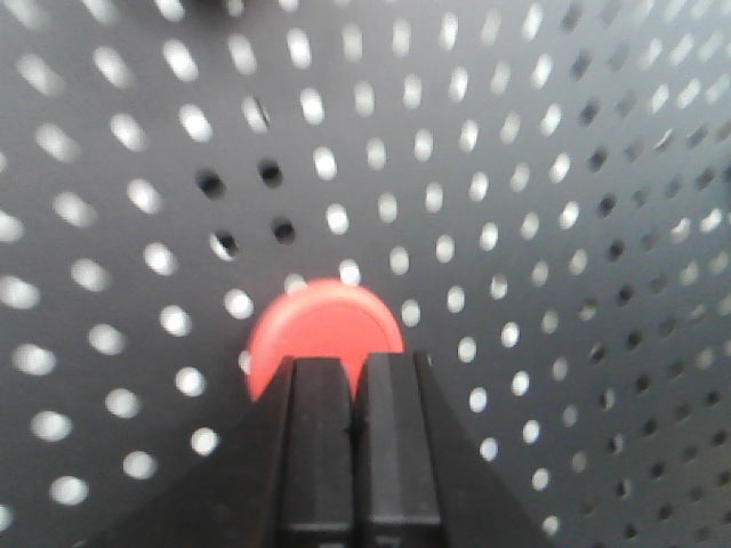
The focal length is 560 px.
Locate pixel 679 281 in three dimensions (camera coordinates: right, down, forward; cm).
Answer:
(11.4, 1.1, 19.9)

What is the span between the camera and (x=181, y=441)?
0.472ft

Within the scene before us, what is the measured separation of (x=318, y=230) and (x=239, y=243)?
0.072 feet

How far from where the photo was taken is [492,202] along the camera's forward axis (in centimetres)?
17.3

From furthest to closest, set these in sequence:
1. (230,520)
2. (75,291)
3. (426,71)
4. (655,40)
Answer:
(655,40) → (426,71) → (75,291) → (230,520)

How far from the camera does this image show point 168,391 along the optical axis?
0.143m

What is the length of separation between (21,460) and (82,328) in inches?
1.31

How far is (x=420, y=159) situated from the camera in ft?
0.540

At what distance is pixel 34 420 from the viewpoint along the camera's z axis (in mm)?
132

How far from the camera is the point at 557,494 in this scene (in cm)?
18.6

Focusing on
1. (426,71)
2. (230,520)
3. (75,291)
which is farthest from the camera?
(426,71)

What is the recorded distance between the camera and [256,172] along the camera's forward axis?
0.147m

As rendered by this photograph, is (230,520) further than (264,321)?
No

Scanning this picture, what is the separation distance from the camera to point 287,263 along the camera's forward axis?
153mm

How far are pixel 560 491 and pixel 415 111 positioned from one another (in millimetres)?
133

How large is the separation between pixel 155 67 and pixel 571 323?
0.479 ft

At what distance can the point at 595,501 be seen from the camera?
0.193 meters

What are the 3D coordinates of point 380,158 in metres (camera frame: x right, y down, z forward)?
(0.007, -0.026, 0.160)

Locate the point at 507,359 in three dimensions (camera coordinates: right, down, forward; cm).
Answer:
(4.8, 3.5, 17.7)

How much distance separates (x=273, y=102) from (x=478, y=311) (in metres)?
0.087

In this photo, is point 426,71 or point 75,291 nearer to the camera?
point 75,291

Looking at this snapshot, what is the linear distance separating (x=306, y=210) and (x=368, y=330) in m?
0.037

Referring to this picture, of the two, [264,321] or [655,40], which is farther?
[655,40]
